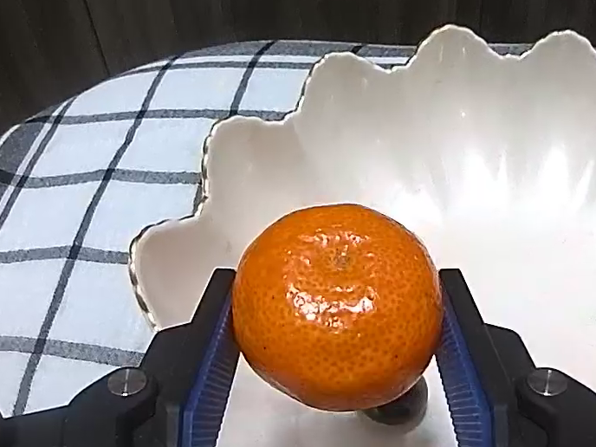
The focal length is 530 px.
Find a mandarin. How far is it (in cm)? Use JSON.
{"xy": [337, 307], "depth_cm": 9.2}
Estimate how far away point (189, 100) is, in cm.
33.0
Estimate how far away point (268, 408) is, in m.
0.18
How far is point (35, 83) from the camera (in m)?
0.83
